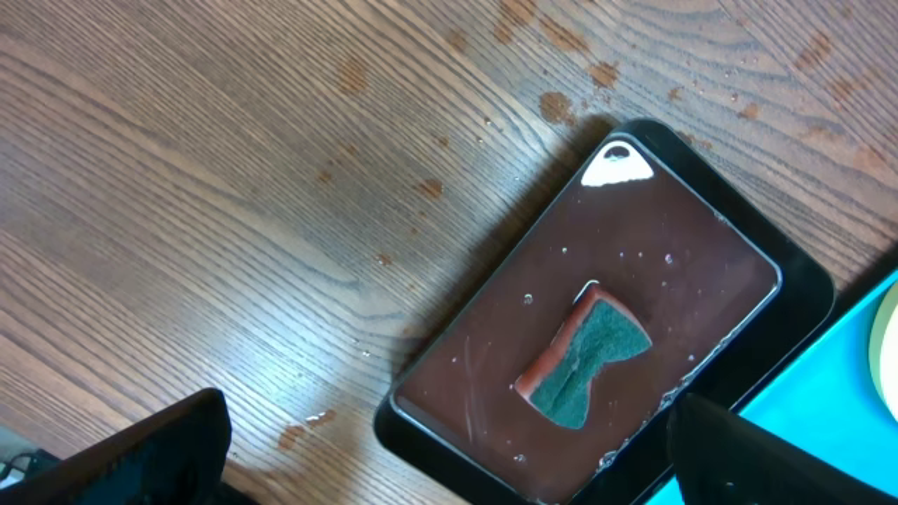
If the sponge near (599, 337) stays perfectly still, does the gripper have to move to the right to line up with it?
yes
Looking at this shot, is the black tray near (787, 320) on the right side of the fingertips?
yes
